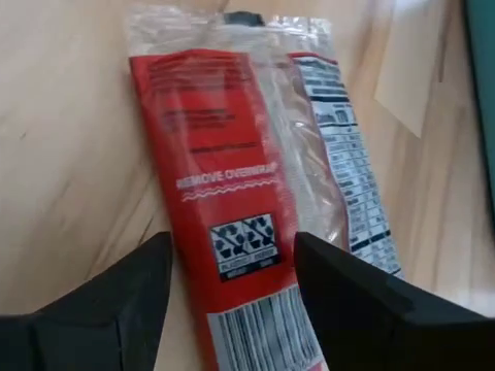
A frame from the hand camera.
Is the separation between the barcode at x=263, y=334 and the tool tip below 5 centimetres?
yes
